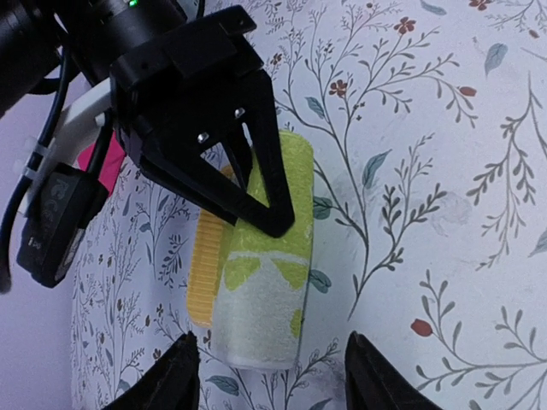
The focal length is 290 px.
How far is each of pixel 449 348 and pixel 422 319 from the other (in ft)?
0.07

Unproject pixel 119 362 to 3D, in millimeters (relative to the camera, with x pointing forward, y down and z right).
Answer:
(274, 189, -178)

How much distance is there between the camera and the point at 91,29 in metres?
0.10

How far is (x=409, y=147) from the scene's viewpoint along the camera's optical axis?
151mm

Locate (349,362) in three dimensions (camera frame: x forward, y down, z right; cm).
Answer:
(8.9, 5.7, 2.7)

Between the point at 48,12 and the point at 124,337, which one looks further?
the point at 124,337

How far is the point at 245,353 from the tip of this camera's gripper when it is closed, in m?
0.04

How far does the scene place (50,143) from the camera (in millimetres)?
91

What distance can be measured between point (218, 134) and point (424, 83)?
0.427 ft

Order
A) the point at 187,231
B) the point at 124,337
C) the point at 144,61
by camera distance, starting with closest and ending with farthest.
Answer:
1. the point at 144,61
2. the point at 187,231
3. the point at 124,337

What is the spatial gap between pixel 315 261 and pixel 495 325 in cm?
10.6

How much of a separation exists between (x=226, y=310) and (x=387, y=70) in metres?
0.18

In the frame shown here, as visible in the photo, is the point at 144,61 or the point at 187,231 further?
the point at 187,231

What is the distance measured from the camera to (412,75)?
0.528 feet

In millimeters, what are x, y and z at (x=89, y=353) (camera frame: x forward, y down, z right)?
(335, 227, -271)

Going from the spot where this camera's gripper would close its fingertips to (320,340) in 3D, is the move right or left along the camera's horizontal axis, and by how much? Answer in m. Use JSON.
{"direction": "right", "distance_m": 0.027}

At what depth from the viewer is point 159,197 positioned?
0.30m

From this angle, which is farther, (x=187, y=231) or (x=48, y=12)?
(x=187, y=231)

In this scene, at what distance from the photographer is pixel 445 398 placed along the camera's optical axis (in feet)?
0.33

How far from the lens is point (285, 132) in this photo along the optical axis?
16.3cm

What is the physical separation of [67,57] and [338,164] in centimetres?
16.4

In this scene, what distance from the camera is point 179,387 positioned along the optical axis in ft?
0.24

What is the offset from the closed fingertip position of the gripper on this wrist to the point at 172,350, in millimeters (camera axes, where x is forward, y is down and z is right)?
(-16, -6, -31)

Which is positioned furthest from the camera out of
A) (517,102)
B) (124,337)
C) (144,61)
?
(124,337)

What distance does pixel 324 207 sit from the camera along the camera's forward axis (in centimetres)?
17.5

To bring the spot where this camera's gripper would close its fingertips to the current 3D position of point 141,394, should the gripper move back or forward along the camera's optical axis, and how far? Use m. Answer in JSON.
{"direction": "back", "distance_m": 0.038}

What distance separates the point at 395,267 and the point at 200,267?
12.7 centimetres
